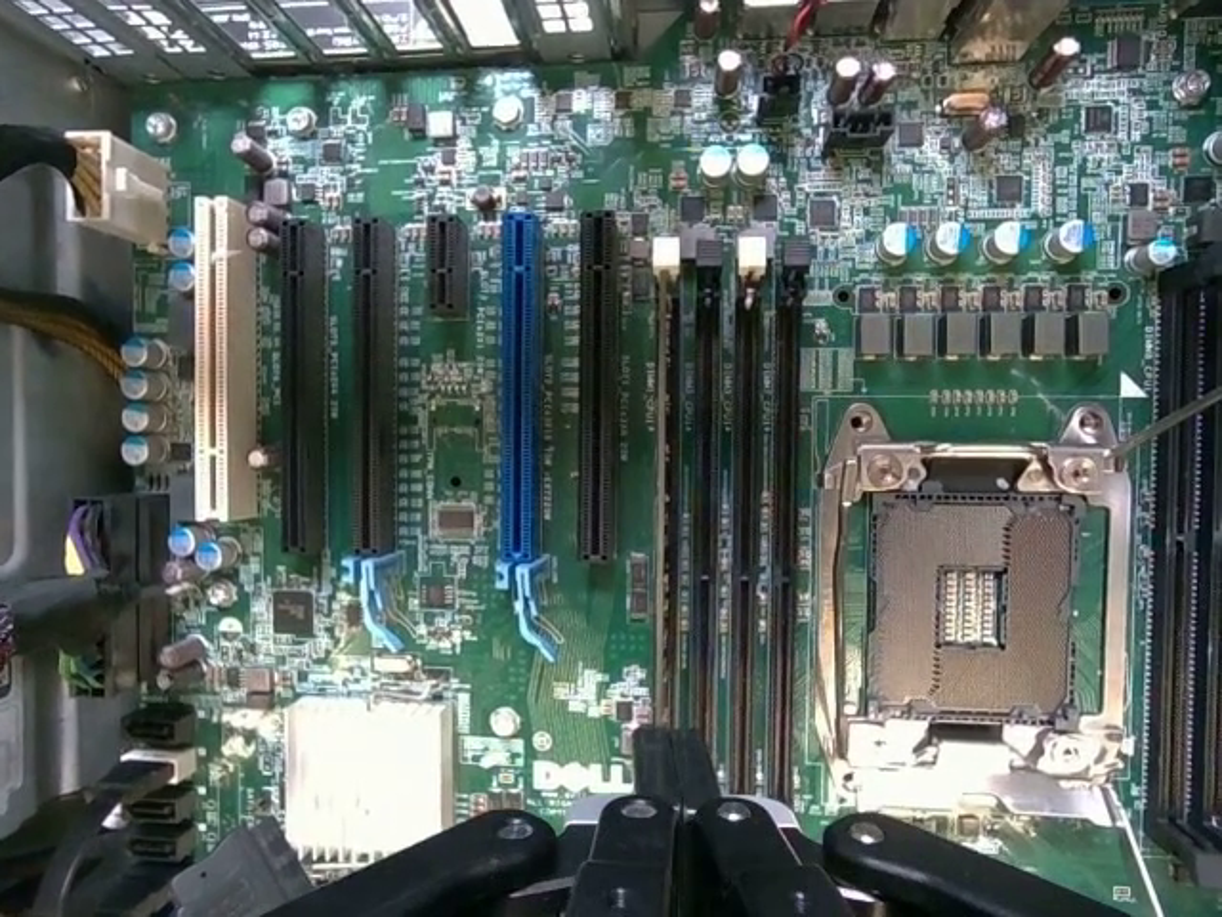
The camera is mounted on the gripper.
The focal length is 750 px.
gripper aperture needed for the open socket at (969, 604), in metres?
0.077 metres

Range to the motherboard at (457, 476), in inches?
8.1 inches

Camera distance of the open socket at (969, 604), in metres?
0.192 metres

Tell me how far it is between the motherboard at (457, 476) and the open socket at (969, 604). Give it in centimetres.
13.8 centimetres

